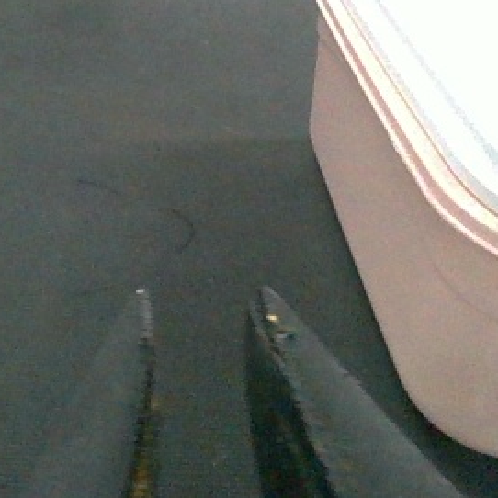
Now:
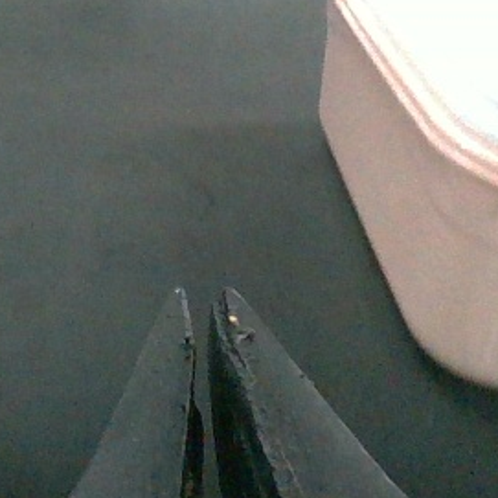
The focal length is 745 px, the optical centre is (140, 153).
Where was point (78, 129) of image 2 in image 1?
[51, 147]
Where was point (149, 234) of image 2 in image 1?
[123, 271]
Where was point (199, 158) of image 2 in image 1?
[180, 181]
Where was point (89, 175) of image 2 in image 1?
[61, 201]
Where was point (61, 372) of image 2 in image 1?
[22, 438]
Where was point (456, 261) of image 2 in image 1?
[456, 329]
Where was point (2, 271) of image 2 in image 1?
out of view
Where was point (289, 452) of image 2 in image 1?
on the gripper
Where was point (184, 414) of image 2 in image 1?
on the gripper
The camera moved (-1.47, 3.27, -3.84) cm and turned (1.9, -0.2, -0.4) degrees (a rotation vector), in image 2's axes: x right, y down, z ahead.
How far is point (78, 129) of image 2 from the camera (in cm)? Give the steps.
In image 1: (51, 147)
Lens distortion: small
Without the rotation = (51, 147) rotated by (-1.9, 0.2, 0.4) degrees = (54, 171)
Shift in y = 171 - 129 = 42 px
Pixels from centre = 171 - 153 = 18 px
Depth = (focal length × move down - pixels from centre × move ahead) / shift = (745 × 3.27 - 18 × (-3.84)) / 42 = (2436.15 - (-69.12)) / 42 = 2505.27 / 42 = 59.6 cm
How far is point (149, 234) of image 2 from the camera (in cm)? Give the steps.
In image 1: (123, 271)
Lens distortion: small
Without the rotation = (123, 271) rotated by (-1.9, 0.2, 0.4) degrees = (125, 296)
Shift in y = 296 - 234 = 62 px
Pixels from centre = 296 - 153 = 143 px
Depth = (focal length × move down - pixels from centre × move ahead) / shift = (745 × 3.27 - 143 × (-3.84)) / 62 = (2436.15 - (-549.12)) / 62 = 2985.27 / 62 = 48.1 cm
